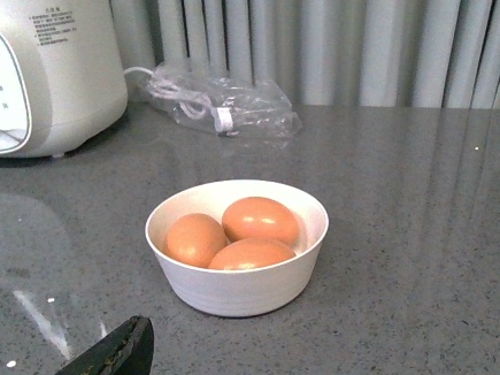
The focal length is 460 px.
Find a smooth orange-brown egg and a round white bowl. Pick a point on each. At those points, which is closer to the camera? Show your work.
Smooth orange-brown egg: at (253, 216), depth ≈ 32.2 cm
Round white bowl: at (245, 292), depth ≈ 26.5 cm
Compare the depths: 26.5 < 32.2
Answer: round white bowl
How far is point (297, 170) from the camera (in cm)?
49.1
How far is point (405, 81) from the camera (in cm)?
71.1
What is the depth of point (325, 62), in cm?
68.5
